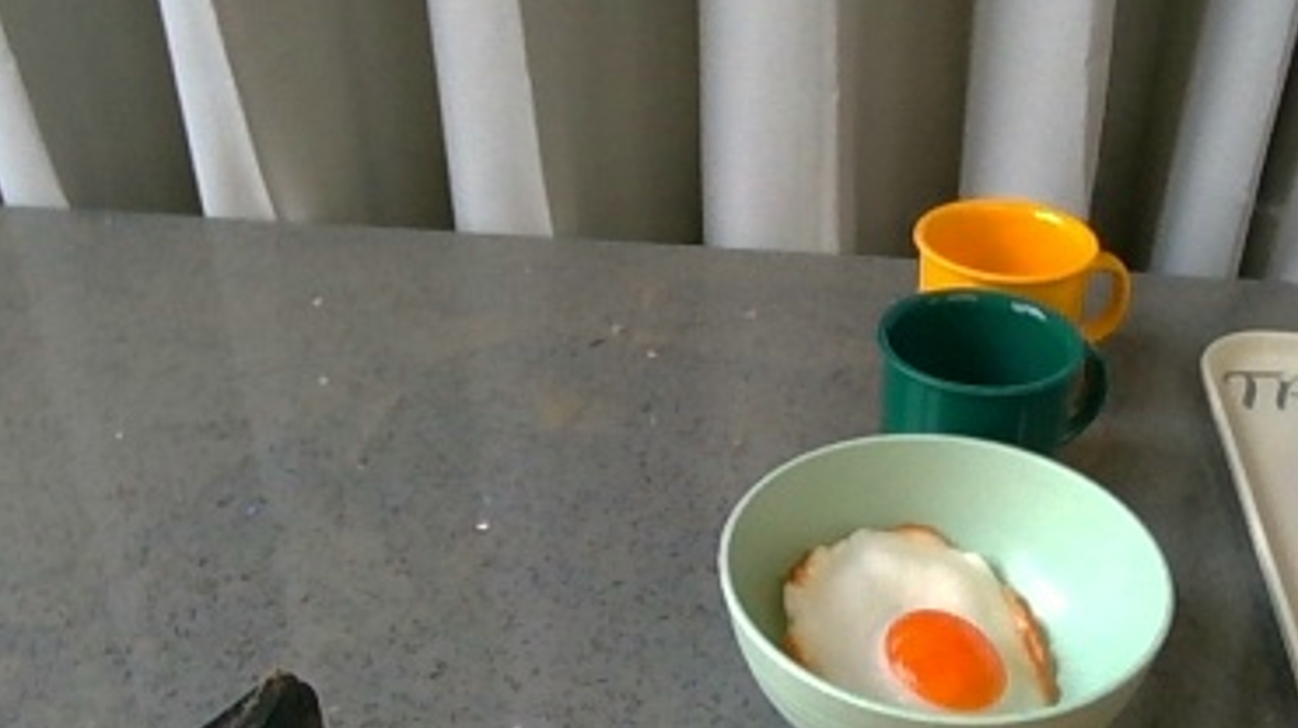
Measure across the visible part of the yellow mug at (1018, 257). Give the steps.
True size ≈ 9.8 cm
Edges: (919, 227), (1133, 292)
Size in pixels = √((1133 − 919)² + (292 − 227)²) = 224 px
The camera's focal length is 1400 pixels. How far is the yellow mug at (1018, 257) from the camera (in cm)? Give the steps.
Distance = focal length × true size / size in pixels = 1400 × 9.8 / 224 = 61.3 cm
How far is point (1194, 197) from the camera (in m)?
0.69
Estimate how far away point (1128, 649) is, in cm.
40.0
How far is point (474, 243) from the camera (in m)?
0.72
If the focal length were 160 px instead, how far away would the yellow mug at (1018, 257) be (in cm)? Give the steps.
Distance = focal length × true size / size in pixels = 160 × 9.8 / 224 = 7.0 cm
